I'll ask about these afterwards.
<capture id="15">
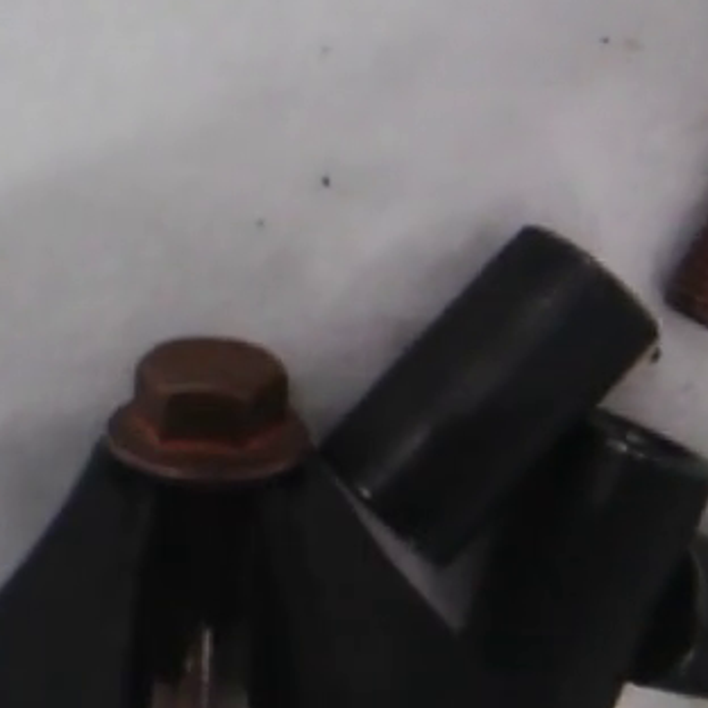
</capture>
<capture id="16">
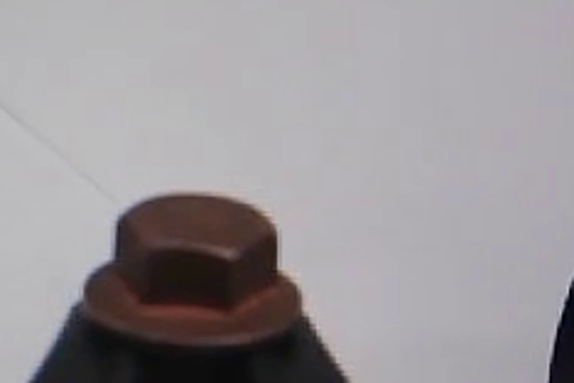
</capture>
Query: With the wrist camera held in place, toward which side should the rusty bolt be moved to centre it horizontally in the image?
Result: right
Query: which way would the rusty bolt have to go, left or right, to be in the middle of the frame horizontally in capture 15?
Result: right
